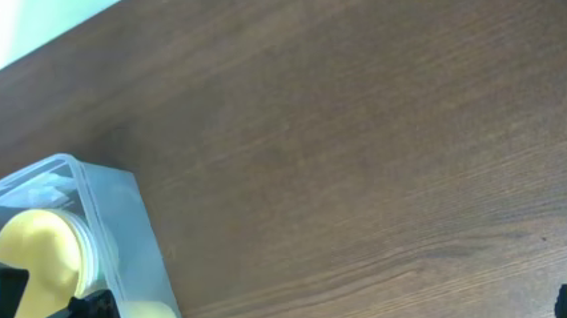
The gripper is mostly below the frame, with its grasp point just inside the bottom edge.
gap fingertips the container seen at (x=117, y=237)	388 mm
